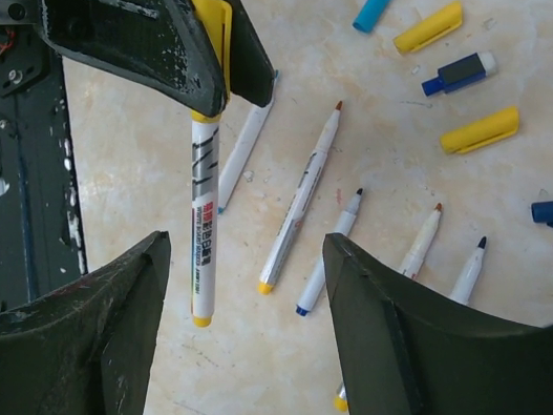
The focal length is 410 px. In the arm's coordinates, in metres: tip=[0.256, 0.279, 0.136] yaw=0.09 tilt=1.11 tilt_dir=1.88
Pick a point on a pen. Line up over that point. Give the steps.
Pen: pixel (270, 275)
Spot straight below the gripper: (330, 251)
Offset right in the image ≈ -0.038 m
Offset up in the image ≈ -0.016 m
Image right, in the arm's axes = (cos(yaw), sin(yaw)) = (cos(0.09), sin(0.09)) = (0.996, 0.090)
Image up, in the arm's axes = (-sin(yaw), cos(yaw)) = (-0.090, 0.996)
Move = offset right × image right + offset up × image up = -0.038 × (0.996, 0.090) + (-0.016) × (-0.090, 0.996) = (-0.036, -0.019) m
Goal = tip + move = (0.256, 0.279) + (-0.036, -0.019) = (0.220, 0.260) m
Distance to move = √((-0.036)² + (-0.019)²) = 0.041 m
Already lined up (within 0.02 m)? 0.041 ≥ 0.02, so no
